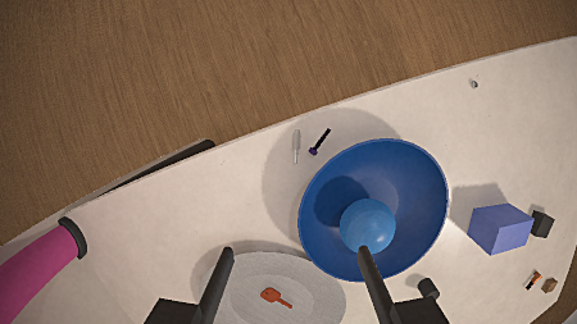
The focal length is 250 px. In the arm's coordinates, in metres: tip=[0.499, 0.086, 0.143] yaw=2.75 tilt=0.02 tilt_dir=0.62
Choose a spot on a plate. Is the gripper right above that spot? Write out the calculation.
Plate: pixel (275, 318)
Where the gripper would land: (296, 161)
Offset right in the image ≈ -0.037 m
Offset up in the image ≈ -0.271 m
Image right, in the arm's axes = (cos(yaw), sin(yaw)) = (cos(2.75), sin(2.75)) = (-0.924, 0.382)
Image up, in the arm's axes = (-sin(yaw), cos(yaw)) = (-0.382, -0.924)
Move = offset right · image right + offset up · image up = -0.037 · (-0.924, 0.382) + (-0.271) · (-0.382, -0.924) = (0.138, 0.236) m
New position = tip + move = (0.499, 0.086) + (0.138, 0.236) = (0.637, 0.322) m
Length of the move = √(0.138² + 0.236²) = 0.273 m
Lined up (within 0.02 m)? 0.273 ≥ 0.02, so no
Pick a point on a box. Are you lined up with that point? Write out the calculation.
Box: pixel (499, 228)
Where the gripper would land: (296, 161)
Offset right in the image ≈ 0.273 m
Offset up in the image ≈ -0.083 m
Image right, in the arm's axes = (cos(yaw), sin(yaw)) = (cos(2.75), sin(2.75)) = (-0.924, 0.382)
Image up, in the arm's axes = (-sin(yaw), cos(yaw)) = (-0.382, -0.924)
Move = offset right · image right + offset up · image up = 0.273 · (-0.924, 0.382) + (-0.083) · (-0.382, -0.924) = (-0.221, 0.181) m
New position = tip + move = (0.499, 0.086) + (-0.221, 0.181) = (0.278, 0.267) m
Length of the move = √((-0.221)² + 0.181²) = 0.286 m
Lined up (within 0.02 m)? 0.286 ≥ 0.02, so no
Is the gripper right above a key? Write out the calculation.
Key: pixel (273, 296)
Where the gripper would land: (296, 161)
Offset right in the image ≈ -0.036 m
Offset up in the image ≈ -0.213 m
Image right, in the arm's axes = (cos(yaw), sin(yaw)) = (cos(2.75), sin(2.75)) = (-0.924, 0.382)
Image up, in the arm's axes = (-sin(yaw), cos(yaw)) = (-0.382, -0.924)
Move = offset right · image right + offset up · image up = -0.036 · (-0.924, 0.382) + (-0.213) · (-0.382, -0.924) = (0.115, 0.183) m
New position = tip + move = (0.499, 0.086) + (0.115, 0.183) = (0.614, 0.269) m
Length of the move = √(0.115² + 0.183²) = 0.216 m
Lined up (within 0.02 m)? 0.216 ≥ 0.02, so no
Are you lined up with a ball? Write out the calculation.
Ball: pixel (367, 226)
Where the gripper would land: (296, 161)
Offset right in the image ≈ 0.074 m
Offset up in the image ≈ -0.056 m
Image right, in the arm's axes = (cos(yaw), sin(yaw)) = (cos(2.75), sin(2.75)) = (-0.924, 0.382)
Image up, in the arm's axes = (-sin(yaw), cos(yaw)) = (-0.382, -0.924)
Move = offset right · image right + offset up · image up = 0.074 · (-0.924, 0.382) + (-0.056) · (-0.382, -0.924) = (-0.047, 0.080) m
New position = tip + move = (0.499, 0.086) + (-0.047, 0.080) = (0.452, 0.166) m
Length of the move = √((-0.047)² + 0.080²) = 0.093 m
Lined up (within 0.02 m)? 0.093 ≥ 0.02, so no
